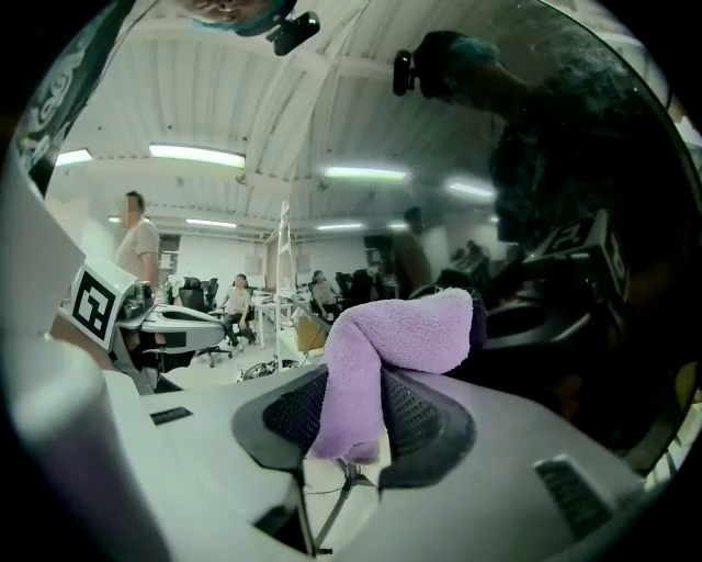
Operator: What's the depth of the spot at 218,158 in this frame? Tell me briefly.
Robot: Relative to the camera, the spot at 218,158 sits at a depth of 149.0 cm.
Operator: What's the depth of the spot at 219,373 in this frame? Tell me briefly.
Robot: Relative to the camera, the spot at 219,373 sits at a depth of 179.6 cm.
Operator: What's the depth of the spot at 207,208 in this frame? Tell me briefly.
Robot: Relative to the camera, the spot at 207,208 sits at a depth of 347.3 cm.
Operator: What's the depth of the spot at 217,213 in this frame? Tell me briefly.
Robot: Relative to the camera, the spot at 217,213 sits at a depth of 379.8 cm.
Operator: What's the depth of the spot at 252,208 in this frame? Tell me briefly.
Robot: Relative to the camera, the spot at 252,208 sits at a depth of 389.4 cm.
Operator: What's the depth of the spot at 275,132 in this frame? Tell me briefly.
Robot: Relative to the camera, the spot at 275,132 sits at a depth of 172.9 cm.
